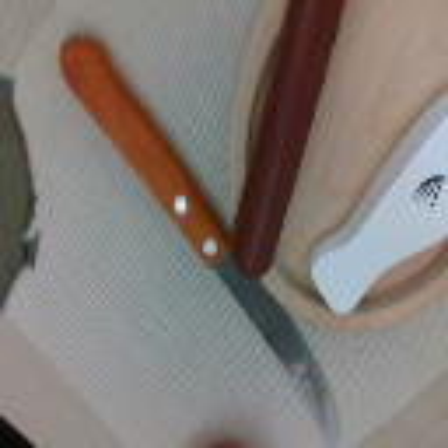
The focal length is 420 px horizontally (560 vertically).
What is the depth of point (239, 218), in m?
0.19
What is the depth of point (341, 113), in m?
0.20
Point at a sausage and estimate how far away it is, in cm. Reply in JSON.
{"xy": [288, 124], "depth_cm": 17.4}
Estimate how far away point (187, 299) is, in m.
0.23
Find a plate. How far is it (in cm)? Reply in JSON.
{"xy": [376, 78], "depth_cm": 19.0}
